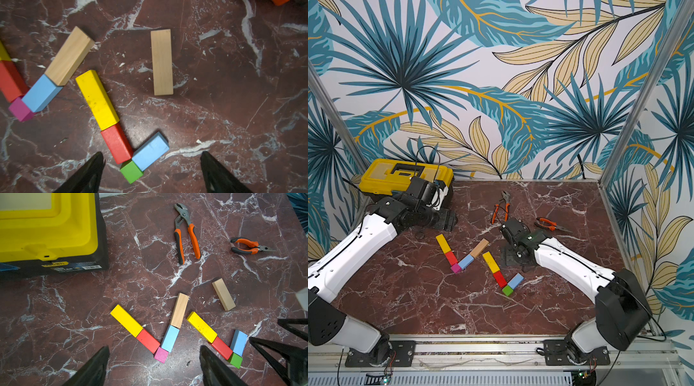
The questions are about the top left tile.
> How far vertically does the green cube at (x=131, y=171) sit from the gripper's forward line, in the gripper's own frame?
0.104 m down
> How far is the green cube at (x=131, y=171) in front of your fingers, counting only the gripper's forward direction?
roughly 0.048 m
> Is my end effector aligned on the light-blue block at (x=150, y=151) inside 0.033 m?
nope
> Figure out the distance from the fingertips to the loose plain-wood bar at (x=161, y=62).
roughly 0.120 m
> In which direction and by how much should the end effector translate sideways to align with the green cube at (x=131, y=171)?
0.035 m to the left
